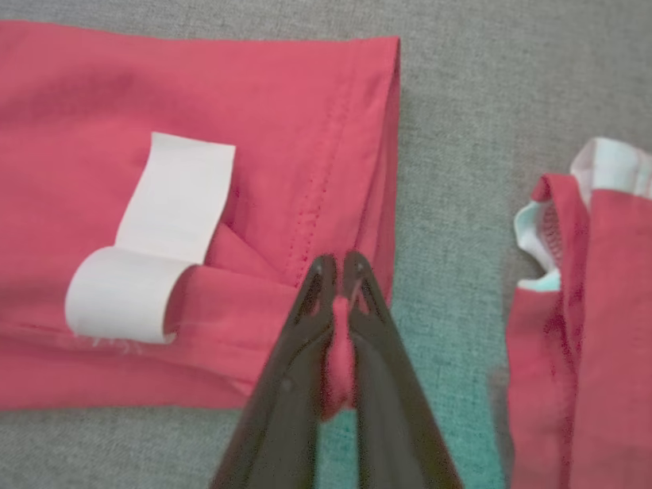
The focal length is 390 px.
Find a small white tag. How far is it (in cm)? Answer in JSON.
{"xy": [126, 277], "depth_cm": 9.2}
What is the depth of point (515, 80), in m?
0.141
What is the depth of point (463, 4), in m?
0.153
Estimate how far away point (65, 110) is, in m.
0.130
